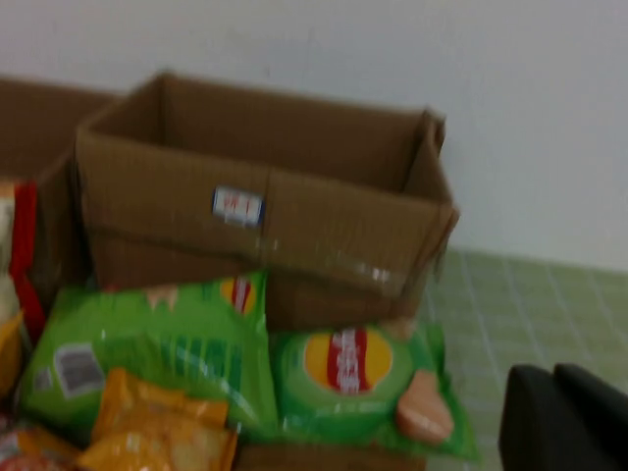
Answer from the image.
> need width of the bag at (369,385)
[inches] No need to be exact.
Somewhere near 3in.
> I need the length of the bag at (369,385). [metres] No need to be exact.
It comes to about 0.12m.
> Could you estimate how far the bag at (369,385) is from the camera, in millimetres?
About 407mm.
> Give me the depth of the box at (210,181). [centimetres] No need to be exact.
It's roughly 43cm from the lens.
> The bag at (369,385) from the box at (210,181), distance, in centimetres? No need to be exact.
approx 18cm
